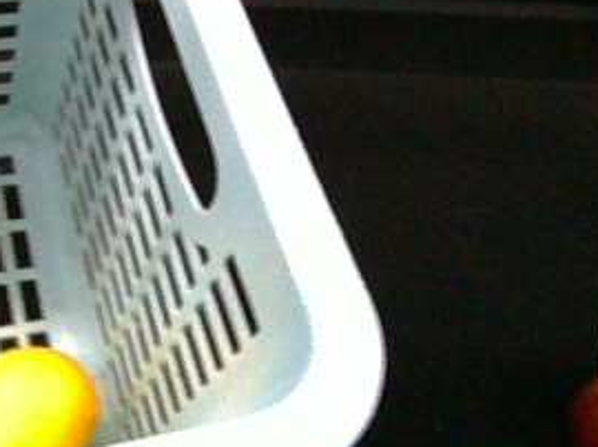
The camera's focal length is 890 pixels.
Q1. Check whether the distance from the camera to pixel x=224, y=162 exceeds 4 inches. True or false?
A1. True

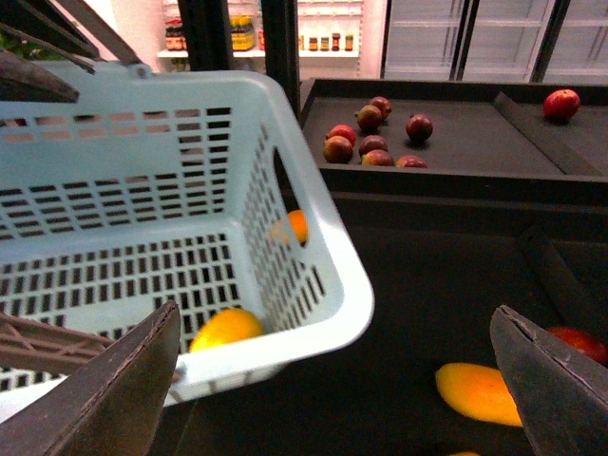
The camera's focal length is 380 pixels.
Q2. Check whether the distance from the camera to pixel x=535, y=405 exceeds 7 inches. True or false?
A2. False

